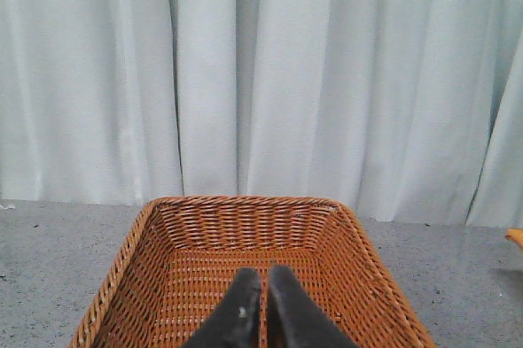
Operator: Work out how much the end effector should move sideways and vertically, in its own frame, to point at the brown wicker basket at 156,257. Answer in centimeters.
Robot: Left: 10.7 cm, down: 14.9 cm.
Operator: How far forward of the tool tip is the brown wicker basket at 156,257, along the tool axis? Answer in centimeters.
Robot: 30.9 cm.
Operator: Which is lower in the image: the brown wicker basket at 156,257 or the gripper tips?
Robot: The gripper tips.
